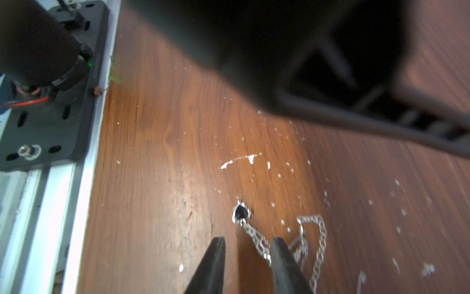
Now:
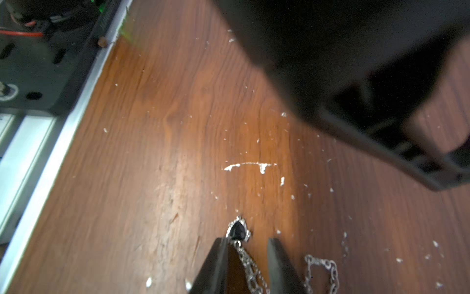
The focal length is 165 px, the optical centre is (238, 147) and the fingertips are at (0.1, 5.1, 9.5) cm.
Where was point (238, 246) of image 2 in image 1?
[244, 223]
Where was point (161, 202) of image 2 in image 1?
[176, 206]
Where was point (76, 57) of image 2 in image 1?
[80, 109]
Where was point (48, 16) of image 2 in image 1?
[49, 81]
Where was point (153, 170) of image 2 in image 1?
[164, 183]
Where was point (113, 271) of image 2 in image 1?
[152, 267]
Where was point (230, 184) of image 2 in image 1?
[228, 178]
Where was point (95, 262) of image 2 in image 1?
[136, 264]
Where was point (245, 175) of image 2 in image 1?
[238, 168]
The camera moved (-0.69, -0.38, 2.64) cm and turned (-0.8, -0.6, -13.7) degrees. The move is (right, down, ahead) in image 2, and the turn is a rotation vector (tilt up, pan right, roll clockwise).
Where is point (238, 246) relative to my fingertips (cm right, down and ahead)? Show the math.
Match in image 1: (244, 223)
Lens distortion: small
Without the rotation = (244, 223) rotated by (0.8, 0.6, 13.7) degrees = (228, 220)
Disparity in y = 220 − 246 = -26 px
Pixels from centre = 220 − 147 = 73 px
Depth = (focal length × move down − pixels from centre × move ahead) / disparity = (165 × (-0.38) − 73 × 2.64) / (-26) = (-62.7 − 192.72) / (-26) = -255.42 / (-26) = 9.8 cm
Right of the camera ≈ 0.0 cm
Down from the camera ≈ 5.5 cm
From the fingertips = (right, down, depth) − fingertips = (0.0, 5.5, 9.8) − (0.1, 5.1, 9.5) = (-0.1, 0.4, 0.3) cm
Between the fingers? yes
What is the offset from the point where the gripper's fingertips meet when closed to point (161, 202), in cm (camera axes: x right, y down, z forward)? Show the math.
Match in image 1: (176, 206)
Lens distortion: small
Without the rotation = (176, 206) rotated by (0.8, 0.6, 13.7) degrees = (166, 187)
Disparity in y = 187 − 202 = -15 px
Pixels from centre = 187 − 147 = 40 px
Depth = (focal length × move down − pixels from centre × move ahead) / disparity = (165 × (-0.38) − 40 × 2.64) / (-15) = (-62.7 − 105.6) / (-15) = -168.3 / (-15) = 11.2 cm
Right of the camera ≈ -5.3 cm
Down from the camera ≈ 3.5 cm
From the fingertips = (right, down, depth) − fingertips = (-5.3, 3.5, 11.2) − (0.1, 5.1, 9.5) = (-5.4, -1.6, 1.7) cm
Between the fingers? no
